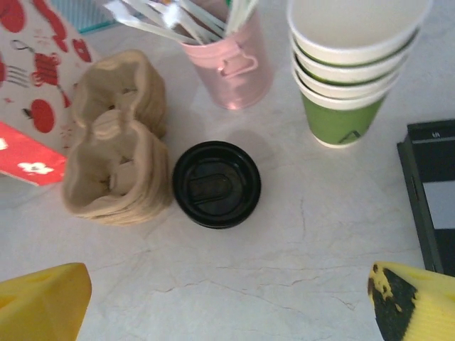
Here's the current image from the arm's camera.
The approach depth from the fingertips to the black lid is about 19.9 centimetres.
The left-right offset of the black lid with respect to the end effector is 1.2 centimetres left.
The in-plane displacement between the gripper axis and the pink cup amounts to 0.7 centimetres right and 4.0 centimetres up.
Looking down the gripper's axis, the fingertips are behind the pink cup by 25.9 centimetres.
